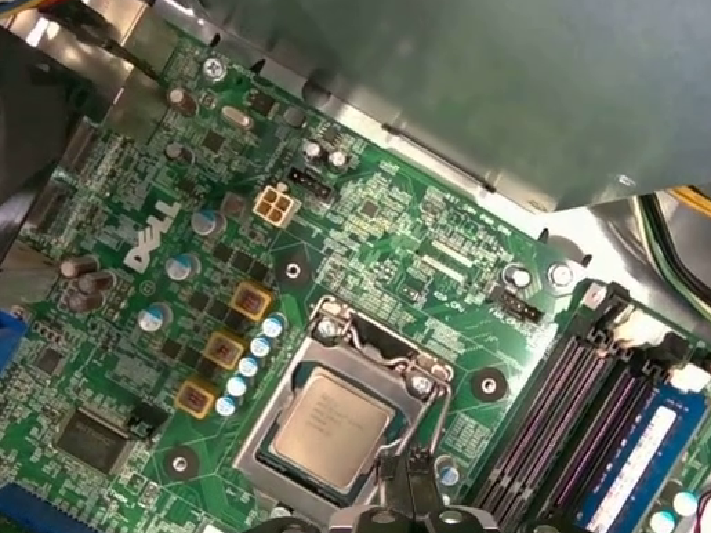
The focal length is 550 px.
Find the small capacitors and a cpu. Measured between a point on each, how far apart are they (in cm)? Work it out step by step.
Small capacitors: at (257, 344), depth ~ 17.4 cm
Cpu: at (333, 431), depth ~ 17.7 cm
Difference across the image ~ 3.7 cm
Depth difference = 17.7 - 17.4 = 0.3 cm
Total distance = sqrt(difference across the image**2 + depth difference**2) = sqrt(3.7**2 + 0.3**2) = 3.7 cm
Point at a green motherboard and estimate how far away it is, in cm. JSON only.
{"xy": [140, 343], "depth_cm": 18.1}
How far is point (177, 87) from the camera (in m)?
0.169
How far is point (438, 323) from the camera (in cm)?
18.2
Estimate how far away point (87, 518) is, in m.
0.182
